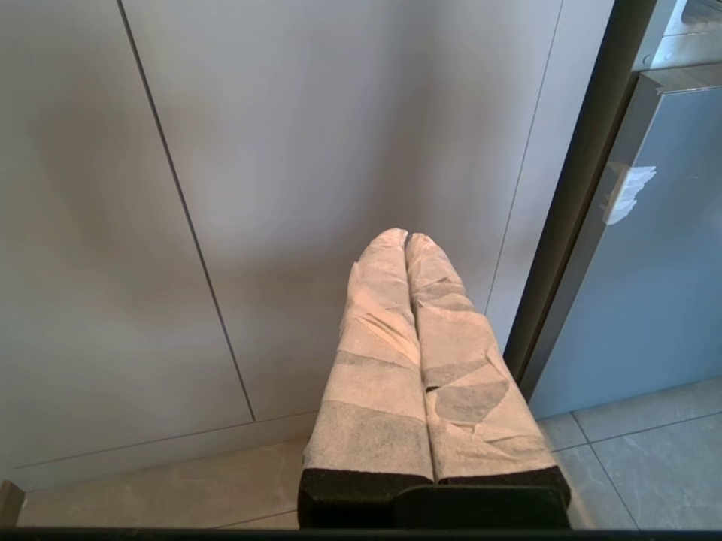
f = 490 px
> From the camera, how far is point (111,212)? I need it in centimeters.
It's 59.5 cm away.
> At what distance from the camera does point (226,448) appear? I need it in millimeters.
It's 1053 mm away.
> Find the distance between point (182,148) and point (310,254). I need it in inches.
Around 9.2 in, point to point.
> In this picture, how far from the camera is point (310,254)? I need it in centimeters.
Around 72.2 cm.
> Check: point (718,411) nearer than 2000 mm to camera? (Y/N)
Y.
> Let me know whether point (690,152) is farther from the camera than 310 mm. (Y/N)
Y.
